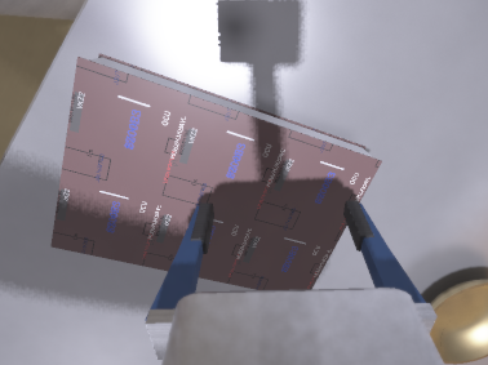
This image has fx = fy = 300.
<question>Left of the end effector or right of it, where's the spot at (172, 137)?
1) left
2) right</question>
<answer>1</answer>
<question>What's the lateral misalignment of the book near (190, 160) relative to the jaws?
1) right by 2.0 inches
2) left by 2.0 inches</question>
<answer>2</answer>
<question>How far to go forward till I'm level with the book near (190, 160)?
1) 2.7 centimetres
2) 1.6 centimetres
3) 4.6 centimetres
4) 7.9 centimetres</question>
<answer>2</answer>
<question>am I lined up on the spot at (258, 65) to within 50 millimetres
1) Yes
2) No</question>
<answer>2</answer>
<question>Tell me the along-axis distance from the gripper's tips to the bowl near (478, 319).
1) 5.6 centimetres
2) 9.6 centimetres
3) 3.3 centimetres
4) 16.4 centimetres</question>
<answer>3</answer>
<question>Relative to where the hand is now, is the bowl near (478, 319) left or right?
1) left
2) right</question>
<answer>2</answer>
